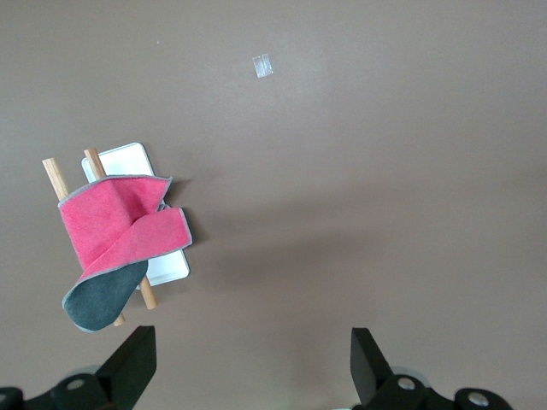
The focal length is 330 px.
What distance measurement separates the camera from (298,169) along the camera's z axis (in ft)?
1.739

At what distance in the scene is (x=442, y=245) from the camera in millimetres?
552

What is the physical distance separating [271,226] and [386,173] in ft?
0.672

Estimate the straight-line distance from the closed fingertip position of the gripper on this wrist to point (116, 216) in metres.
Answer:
0.352

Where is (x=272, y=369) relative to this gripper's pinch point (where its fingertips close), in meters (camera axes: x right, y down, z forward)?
(0.003, 0.238, 0.452)

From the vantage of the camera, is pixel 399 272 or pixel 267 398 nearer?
pixel 399 272

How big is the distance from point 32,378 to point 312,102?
2.398ft

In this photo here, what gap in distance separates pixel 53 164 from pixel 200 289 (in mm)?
300

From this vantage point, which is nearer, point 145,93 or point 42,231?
point 145,93

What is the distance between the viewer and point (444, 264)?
560mm

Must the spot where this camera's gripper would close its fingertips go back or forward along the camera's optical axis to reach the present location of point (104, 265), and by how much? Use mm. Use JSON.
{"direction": "forward", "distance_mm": 258}

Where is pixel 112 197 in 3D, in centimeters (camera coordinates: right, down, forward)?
(-22.0, -1.5, 44.3)

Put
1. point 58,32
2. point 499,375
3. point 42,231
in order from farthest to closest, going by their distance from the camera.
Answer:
1. point 499,375
2. point 42,231
3. point 58,32

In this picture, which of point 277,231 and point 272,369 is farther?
point 272,369

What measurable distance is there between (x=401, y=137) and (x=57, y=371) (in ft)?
2.479

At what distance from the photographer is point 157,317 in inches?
23.51

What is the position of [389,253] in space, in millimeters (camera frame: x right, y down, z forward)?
(191, 75, 558)

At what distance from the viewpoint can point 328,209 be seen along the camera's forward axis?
54.4cm

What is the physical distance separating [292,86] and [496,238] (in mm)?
417

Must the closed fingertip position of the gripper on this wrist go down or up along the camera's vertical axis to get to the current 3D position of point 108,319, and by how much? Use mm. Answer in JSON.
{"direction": "down", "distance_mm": 88}

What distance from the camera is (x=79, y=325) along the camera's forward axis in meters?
0.435

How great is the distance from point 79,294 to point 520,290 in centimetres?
69.5

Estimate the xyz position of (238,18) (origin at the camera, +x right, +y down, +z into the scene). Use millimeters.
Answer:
(-56, -279, 482)

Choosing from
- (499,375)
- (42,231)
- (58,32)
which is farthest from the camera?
(499,375)

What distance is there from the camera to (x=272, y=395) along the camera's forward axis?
0.629 metres

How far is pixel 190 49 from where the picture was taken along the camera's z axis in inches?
19.43

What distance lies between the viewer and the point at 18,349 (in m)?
0.621
